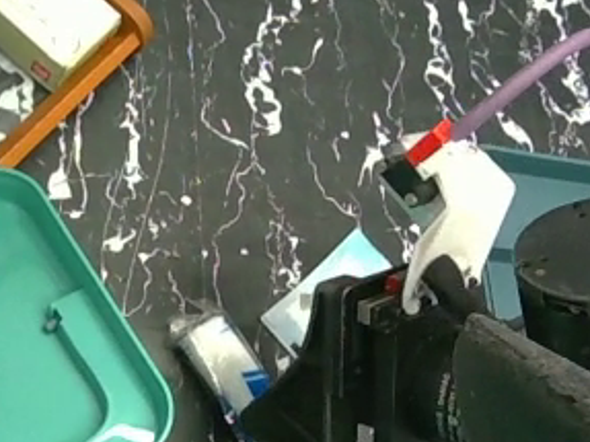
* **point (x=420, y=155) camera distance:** 13.7 inches
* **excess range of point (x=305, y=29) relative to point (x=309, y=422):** 8.7 inches
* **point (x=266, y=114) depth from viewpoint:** 22.0 inches
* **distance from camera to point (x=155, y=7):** 21.7 inches
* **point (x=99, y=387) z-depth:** 13.5 inches
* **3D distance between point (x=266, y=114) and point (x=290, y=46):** 2.5 inches
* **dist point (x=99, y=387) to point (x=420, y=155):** 6.7 inches
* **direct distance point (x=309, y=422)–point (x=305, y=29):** 12.7 inches
